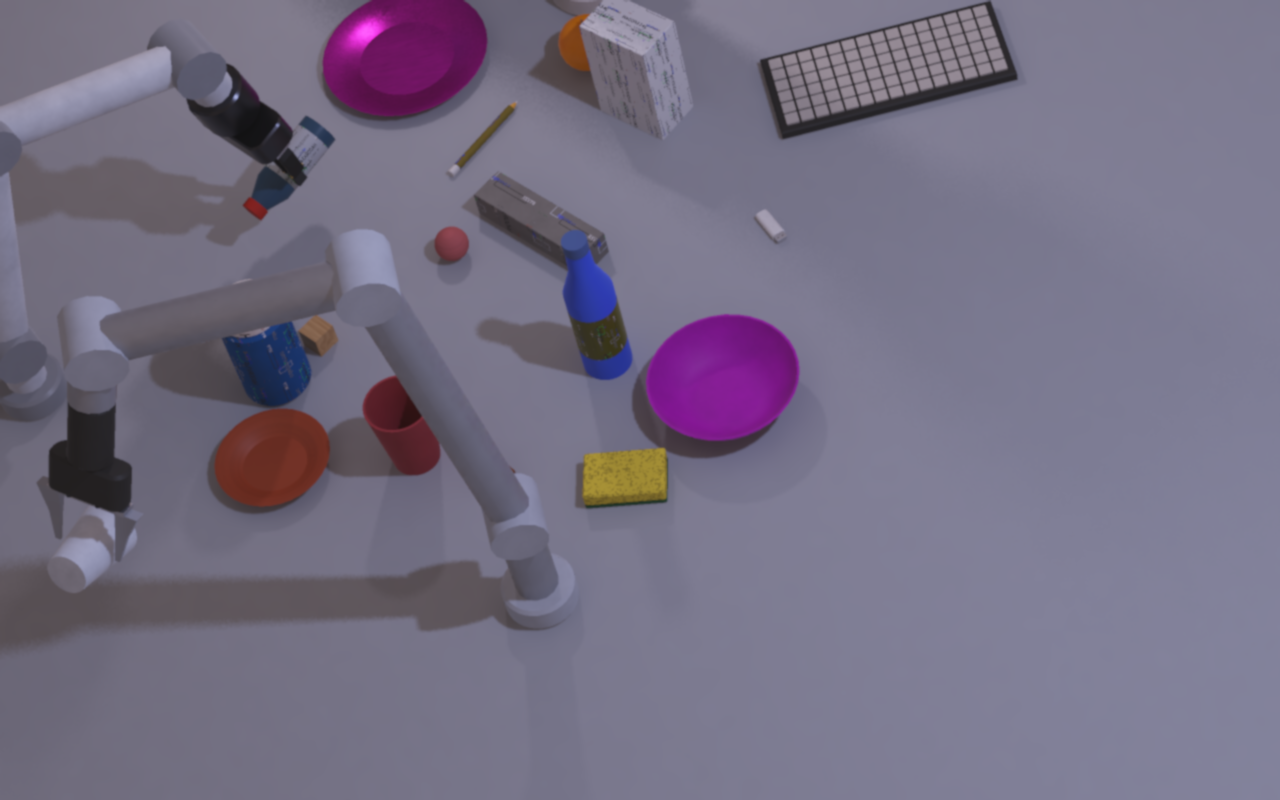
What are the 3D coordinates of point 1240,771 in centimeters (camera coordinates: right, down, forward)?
(63.1, 39.1, 329.9)

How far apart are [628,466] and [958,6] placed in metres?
0.799

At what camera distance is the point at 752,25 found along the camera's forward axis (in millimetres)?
4025

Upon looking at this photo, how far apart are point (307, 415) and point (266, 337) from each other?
0.122 meters

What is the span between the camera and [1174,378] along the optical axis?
3.603m

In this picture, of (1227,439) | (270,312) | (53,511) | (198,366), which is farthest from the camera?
(198,366)

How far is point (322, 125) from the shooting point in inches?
159.23

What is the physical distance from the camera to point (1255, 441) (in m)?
3.535

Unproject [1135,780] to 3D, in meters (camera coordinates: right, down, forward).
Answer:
(0.523, 0.402, 3.313)

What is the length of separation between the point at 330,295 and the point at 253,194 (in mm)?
840

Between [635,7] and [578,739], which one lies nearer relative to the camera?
[578,739]

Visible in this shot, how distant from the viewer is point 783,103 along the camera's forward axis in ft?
12.852

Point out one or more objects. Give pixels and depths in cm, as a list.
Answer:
- bottle (278,182): 385.0 cm
- cup (401,427): 370.8 cm

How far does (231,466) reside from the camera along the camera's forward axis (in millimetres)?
3734

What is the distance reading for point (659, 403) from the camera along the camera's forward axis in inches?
144.13

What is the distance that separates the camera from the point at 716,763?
3406 mm

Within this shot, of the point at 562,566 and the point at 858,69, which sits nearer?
the point at 562,566

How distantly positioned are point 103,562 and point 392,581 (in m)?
0.425
